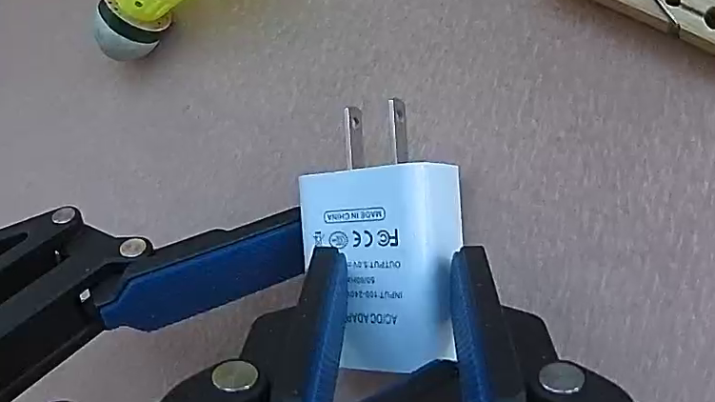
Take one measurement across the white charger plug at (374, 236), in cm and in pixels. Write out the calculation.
Real size ≈ 3.7 cm
Opposite edges: (302, 240), (461, 232)
Size in the image = √((461 − 302)² + (240 − 232)²) = 159 px
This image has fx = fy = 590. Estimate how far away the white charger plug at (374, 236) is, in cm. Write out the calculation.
Distance = focal length × real size / size in the image = 590 × 3.7 / 159 = 13.7 cm
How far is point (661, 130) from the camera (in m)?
0.130
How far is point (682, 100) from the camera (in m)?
0.129
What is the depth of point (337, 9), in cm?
17.4
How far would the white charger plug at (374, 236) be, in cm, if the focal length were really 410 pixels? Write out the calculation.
Distance = focal length × real size / size in the image = 410 × 3.7 / 159 = 9.5 cm
